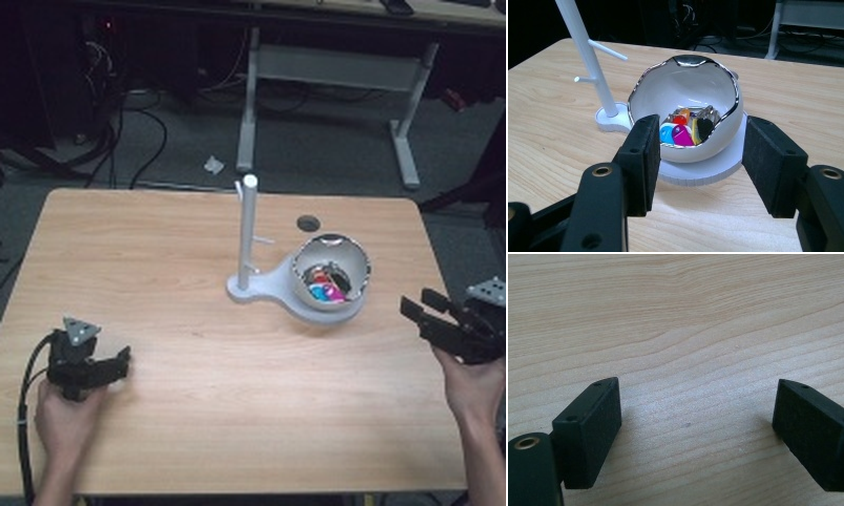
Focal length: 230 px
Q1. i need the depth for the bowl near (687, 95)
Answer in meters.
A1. 0.332 m

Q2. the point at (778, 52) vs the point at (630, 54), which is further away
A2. The point at (778, 52)

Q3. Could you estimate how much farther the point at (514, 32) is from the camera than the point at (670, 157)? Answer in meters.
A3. 0.744 m

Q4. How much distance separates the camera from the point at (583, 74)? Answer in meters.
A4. 0.529 m

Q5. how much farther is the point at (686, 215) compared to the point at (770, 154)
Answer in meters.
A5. 0.175 m

